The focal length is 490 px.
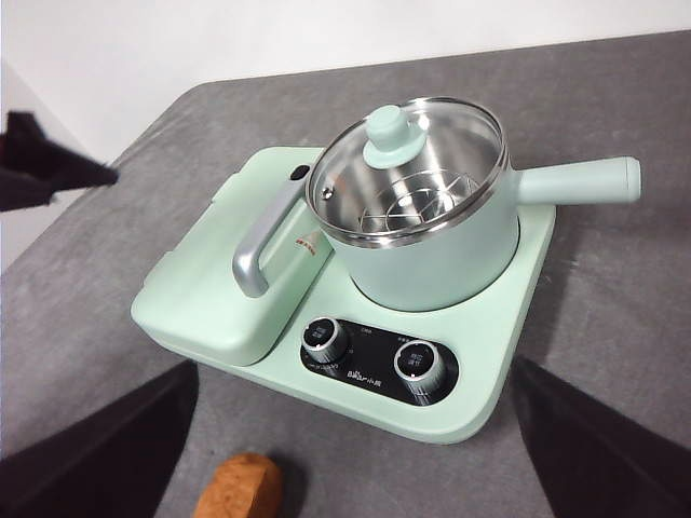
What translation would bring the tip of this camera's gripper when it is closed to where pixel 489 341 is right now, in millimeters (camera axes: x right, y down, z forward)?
(96, 31, 227)

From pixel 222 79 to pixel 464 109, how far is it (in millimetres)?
755

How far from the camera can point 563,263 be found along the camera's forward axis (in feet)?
1.426

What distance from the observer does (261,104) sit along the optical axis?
0.879m

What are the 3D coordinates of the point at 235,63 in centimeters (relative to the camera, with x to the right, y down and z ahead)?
(-23.2, -38.2, 95.9)

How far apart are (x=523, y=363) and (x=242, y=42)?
93.7 centimetres

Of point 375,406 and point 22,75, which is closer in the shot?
point 375,406

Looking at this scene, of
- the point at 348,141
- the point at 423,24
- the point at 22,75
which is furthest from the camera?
the point at 22,75

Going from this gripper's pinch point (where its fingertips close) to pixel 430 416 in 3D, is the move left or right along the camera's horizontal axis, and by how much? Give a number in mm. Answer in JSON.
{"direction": "right", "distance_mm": 50}

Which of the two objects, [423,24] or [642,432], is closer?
[642,432]

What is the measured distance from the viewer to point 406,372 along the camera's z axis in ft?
1.107

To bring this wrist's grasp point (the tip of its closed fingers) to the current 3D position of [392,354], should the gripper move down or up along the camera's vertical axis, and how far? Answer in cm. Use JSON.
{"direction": "down", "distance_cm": 4.4}

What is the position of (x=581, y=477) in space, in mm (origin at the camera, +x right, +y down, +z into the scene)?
(42, 41, 91)

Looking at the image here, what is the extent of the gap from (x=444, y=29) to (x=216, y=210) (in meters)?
0.449

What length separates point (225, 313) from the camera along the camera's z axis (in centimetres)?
42.1

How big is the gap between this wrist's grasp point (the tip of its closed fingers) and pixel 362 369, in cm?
25.5

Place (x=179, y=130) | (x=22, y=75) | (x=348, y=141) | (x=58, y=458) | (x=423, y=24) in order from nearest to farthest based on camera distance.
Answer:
(x=58, y=458)
(x=348, y=141)
(x=423, y=24)
(x=179, y=130)
(x=22, y=75)

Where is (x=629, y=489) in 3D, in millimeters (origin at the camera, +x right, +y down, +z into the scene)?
(44, 37, 77)

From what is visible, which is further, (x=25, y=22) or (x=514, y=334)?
(x=25, y=22)

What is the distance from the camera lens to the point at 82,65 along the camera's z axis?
46.16 inches

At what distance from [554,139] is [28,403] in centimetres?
67.7

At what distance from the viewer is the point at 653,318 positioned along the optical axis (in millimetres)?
375

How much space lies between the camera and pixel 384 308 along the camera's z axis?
0.403 m

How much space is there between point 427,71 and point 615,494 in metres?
0.740

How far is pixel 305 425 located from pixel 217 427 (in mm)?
91

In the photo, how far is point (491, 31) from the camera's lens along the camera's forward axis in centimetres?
69.9

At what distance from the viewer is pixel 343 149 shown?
415 millimetres
